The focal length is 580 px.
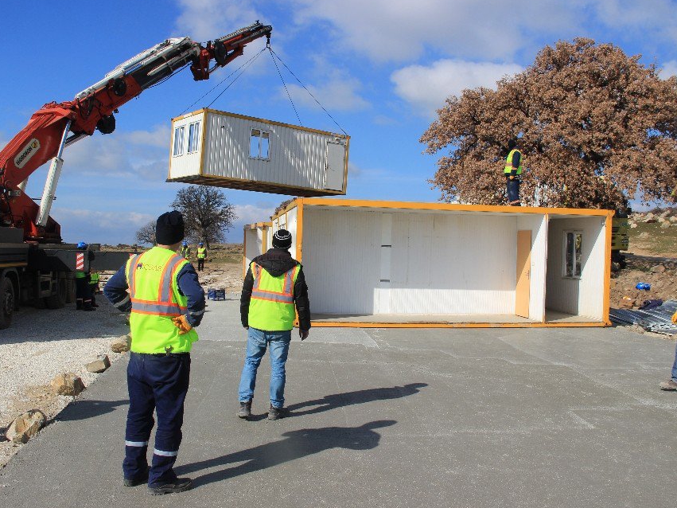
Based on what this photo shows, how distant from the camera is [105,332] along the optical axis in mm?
11058

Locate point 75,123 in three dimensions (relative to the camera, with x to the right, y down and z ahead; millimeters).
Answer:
(-6488, -3234, 14095)

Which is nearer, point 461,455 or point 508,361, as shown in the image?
point 461,455

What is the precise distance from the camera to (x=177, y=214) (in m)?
4.14

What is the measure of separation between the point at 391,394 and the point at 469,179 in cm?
1989

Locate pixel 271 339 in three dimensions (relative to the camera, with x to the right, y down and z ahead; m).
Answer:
(-0.65, 0.83, 5.57)

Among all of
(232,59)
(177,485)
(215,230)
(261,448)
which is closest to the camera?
(177,485)

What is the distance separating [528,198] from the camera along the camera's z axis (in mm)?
23825

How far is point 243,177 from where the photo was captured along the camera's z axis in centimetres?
1584

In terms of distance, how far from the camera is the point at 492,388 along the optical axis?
7240 millimetres

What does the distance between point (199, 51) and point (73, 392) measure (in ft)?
41.2

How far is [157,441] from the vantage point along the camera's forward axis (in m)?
3.95

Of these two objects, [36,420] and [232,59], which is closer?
[36,420]

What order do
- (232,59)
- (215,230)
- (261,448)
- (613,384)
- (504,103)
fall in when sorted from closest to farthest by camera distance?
(261,448) < (613,384) < (232,59) < (504,103) < (215,230)

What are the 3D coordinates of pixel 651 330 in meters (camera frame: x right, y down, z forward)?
(6.91, 1.69, 12.80)

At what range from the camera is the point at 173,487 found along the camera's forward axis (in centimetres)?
399

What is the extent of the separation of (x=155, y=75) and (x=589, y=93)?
1672 cm

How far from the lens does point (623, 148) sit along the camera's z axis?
74.8ft

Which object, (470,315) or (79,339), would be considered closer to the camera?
(79,339)

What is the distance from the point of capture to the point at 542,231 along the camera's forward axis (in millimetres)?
12846

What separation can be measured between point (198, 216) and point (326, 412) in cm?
4118

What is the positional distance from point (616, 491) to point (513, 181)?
430 inches

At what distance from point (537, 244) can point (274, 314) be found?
9.11 meters
